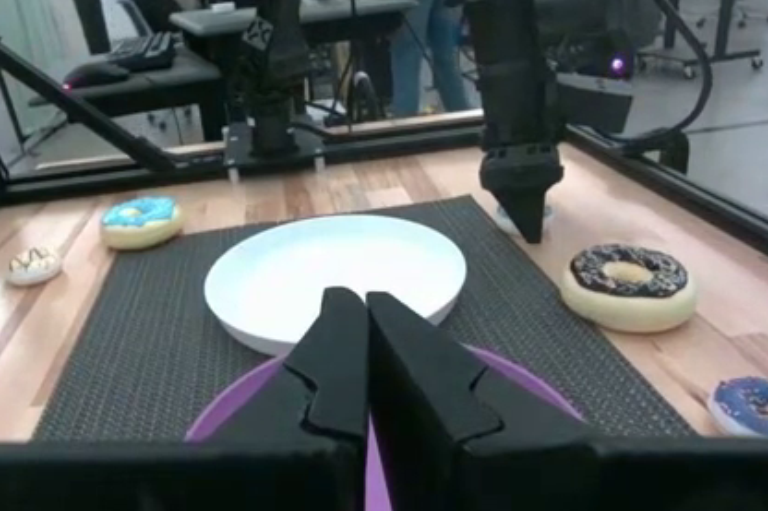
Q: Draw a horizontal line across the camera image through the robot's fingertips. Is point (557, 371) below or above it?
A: below
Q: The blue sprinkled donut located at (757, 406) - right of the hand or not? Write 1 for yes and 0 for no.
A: 1
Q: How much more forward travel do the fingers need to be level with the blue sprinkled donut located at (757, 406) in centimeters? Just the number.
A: 14.9
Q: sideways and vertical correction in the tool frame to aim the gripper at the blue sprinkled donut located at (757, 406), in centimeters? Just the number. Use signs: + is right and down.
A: 21.4, 14.1
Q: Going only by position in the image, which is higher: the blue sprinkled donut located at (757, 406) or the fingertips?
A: the fingertips
